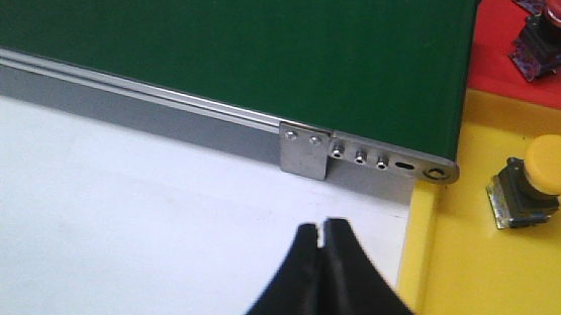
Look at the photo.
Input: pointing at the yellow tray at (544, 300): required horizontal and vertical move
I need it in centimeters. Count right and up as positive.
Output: 13.9, -14.7
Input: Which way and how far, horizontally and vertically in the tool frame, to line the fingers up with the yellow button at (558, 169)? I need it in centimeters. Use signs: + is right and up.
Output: 13.2, -5.3
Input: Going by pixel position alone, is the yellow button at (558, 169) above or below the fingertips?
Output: above
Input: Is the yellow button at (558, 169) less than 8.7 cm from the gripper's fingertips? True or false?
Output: false
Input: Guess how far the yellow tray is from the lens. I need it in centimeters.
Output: 32.2
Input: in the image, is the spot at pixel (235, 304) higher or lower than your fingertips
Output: lower
